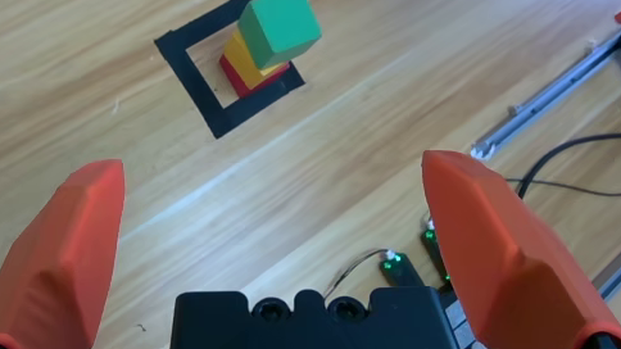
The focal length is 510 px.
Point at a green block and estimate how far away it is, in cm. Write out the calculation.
Location: (277, 23)
Edge pixels: (245, 41), (312, 11)
Apparent size = sqrt((312 - 245)^2 + (41 - 11)^2) = 73 px
Real size: about 5.4 cm
Distance = focal length * real size / apparent size = 510 * 5.4 / 73 = 37.7 cm
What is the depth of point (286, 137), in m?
0.460
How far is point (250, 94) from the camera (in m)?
0.458
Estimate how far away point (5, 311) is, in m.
0.083
